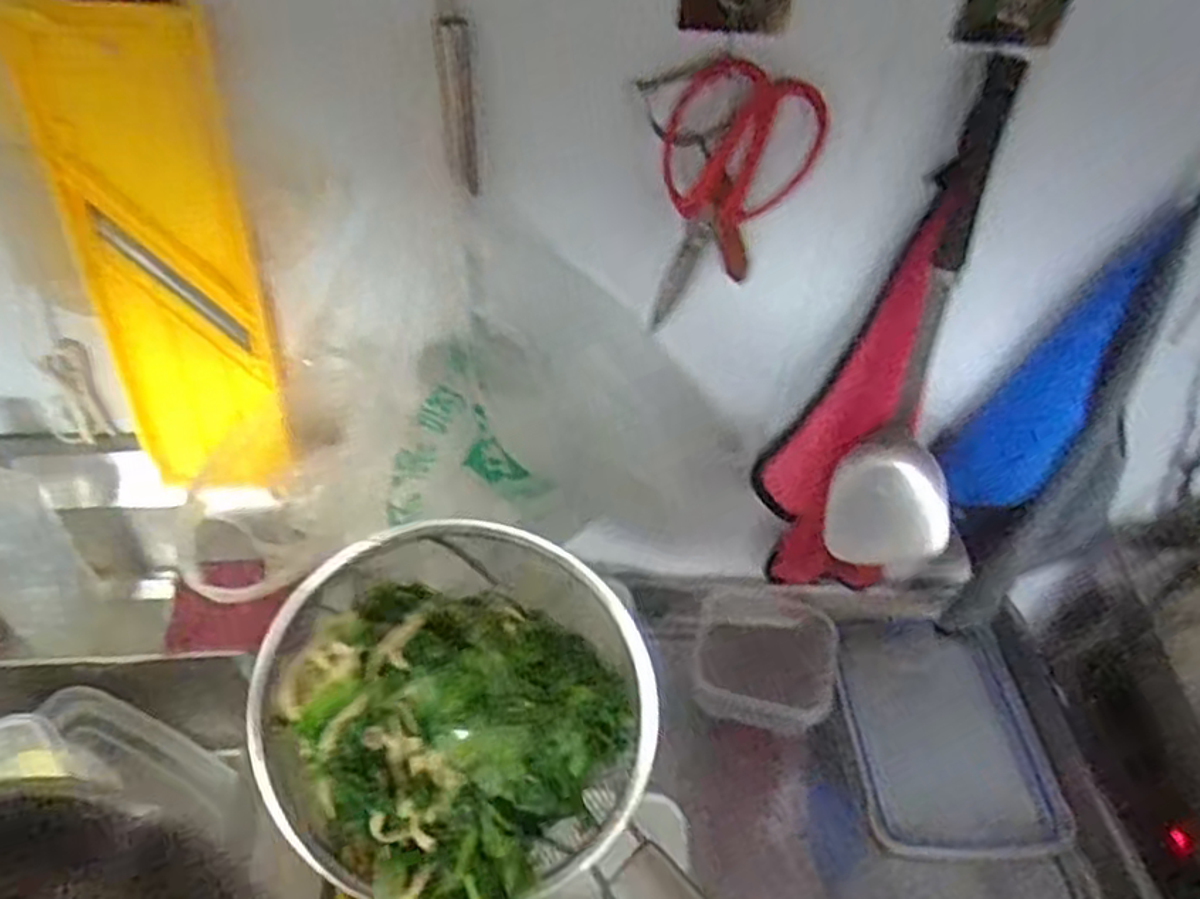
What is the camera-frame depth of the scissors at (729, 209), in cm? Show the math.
Opposite edges: (812, 84), (653, 330)
True size parallel to the image plane ≈ 18.2 cm
Size in the image = √((812 − 653)² + (330 − 84)²) = 293 px
Focal length ≈ 920 px
Depth = focal length × true size / size in the image = 920 × 18.2 / 293 = 57.1 cm
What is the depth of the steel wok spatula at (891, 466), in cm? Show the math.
Opposite edges: (994, 54), (907, 574)
True size parallel to the image plane ≈ 35.3 cm
Size in the image = √((994 − 907)² + (574 − 54)²) = 527 px
Depth = focal length × true size / size in the image = 920 × 35.3 / 527 = 61.6 cm
